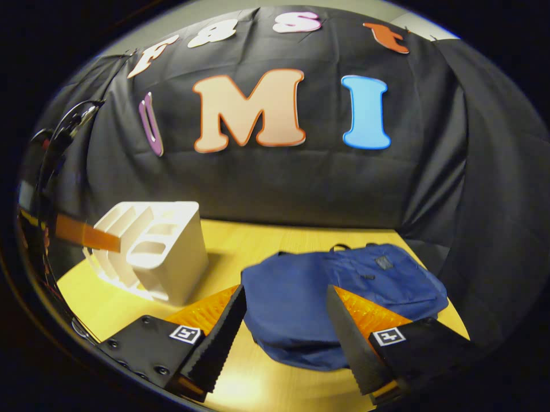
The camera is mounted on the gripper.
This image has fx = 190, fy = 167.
Q1. Determine whether the blue schoolbag @ (x=322, y=284) is positioned farther from the camera than the spot at (x=383, y=203). Return a boolean.
A1. false

Q2. camera-to-spot at (x=219, y=300) minus camera-to-spot at (x=215, y=334)?
A2. about 1.6 inches

Q3. Compute the depth of the spot at (x=346, y=137) in camera coordinates.
A3. about 18.9 inches

